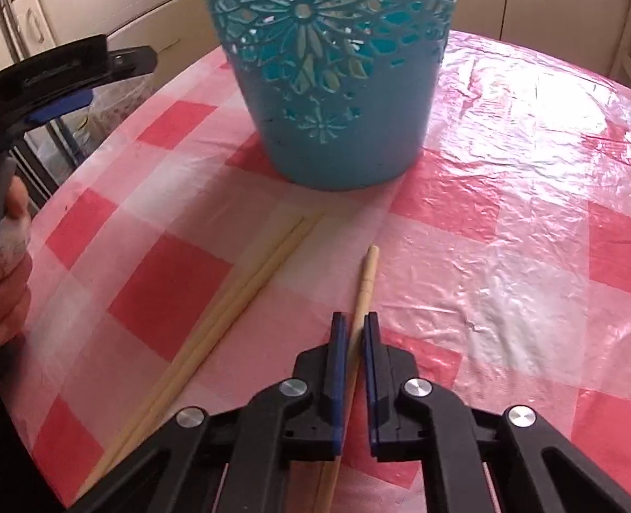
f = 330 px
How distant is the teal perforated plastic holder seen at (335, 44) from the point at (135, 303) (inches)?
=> Around 5.9in, point to point.
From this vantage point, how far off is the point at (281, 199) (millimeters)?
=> I'd say 176mm.
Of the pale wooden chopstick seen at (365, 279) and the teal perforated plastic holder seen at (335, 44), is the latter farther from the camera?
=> no
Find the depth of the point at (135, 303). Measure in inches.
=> About 6.0in.
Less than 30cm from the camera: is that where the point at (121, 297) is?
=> yes
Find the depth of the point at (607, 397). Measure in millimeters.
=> I'd say 89mm.
